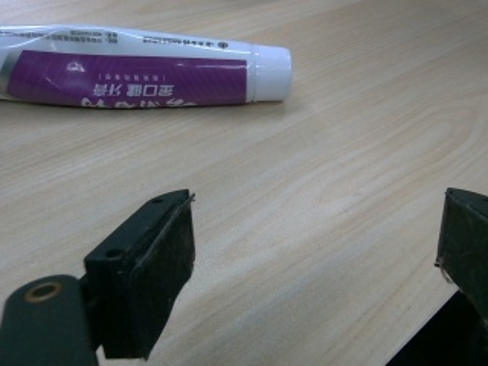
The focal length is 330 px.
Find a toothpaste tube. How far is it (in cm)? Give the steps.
Pixel: (63, 64)
Edges: (129, 29), (129, 107)
Span in pixels = 107 - 29 = 78 px
Actual span ~ 3.6 cm
Distance = focal length * actual span / span in pixels = 330 * 3.6 / 78 = 15.2 cm
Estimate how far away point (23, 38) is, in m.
0.14
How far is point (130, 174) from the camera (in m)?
0.15
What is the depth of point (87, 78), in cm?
15.3
